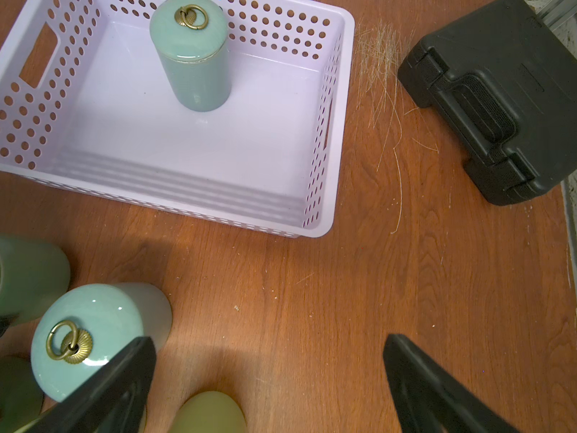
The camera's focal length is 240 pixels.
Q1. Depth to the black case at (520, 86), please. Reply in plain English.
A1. Along the camera's viewing axis, the black case at (520, 86) is 0.320 m out.

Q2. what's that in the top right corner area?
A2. a black plastic case with latches

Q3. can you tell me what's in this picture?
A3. a wooden surface seen from above with a pale lilac basket holding a green lidded canister, a black case, some loose bristles, more green containers at the lower left, and dark gripper fingers at the bottom edge.

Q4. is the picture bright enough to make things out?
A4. yes, it's evenly lit and easy to make things out.

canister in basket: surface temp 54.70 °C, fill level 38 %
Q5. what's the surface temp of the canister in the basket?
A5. it's 54.70 °C.

